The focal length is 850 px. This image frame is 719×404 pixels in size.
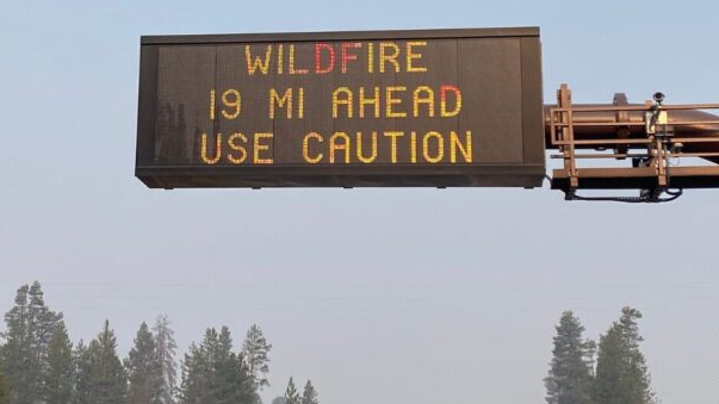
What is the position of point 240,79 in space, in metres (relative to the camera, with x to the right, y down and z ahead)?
(-1.69, -1.73, 12.07)

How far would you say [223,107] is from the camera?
1202 cm

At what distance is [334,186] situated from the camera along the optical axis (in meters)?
12.2

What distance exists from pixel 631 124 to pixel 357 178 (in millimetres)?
3892

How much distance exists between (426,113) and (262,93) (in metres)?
2.30

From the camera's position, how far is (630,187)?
39.0ft

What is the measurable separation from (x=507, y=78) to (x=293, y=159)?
3.18 metres

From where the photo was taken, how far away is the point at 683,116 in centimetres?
1201

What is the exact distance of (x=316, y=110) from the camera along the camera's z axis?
1187cm

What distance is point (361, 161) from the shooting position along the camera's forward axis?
457 inches

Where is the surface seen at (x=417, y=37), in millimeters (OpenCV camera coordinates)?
(814, -2305, 12019)

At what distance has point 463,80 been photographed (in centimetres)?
1189

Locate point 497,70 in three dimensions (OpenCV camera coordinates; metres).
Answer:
(1.93, -1.83, 11.98)

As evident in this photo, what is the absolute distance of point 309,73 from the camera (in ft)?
39.4

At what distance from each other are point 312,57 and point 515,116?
294 cm

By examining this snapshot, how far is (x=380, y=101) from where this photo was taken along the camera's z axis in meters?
11.8

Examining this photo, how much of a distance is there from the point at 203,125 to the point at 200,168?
2.10 ft

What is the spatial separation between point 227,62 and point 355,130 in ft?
7.01
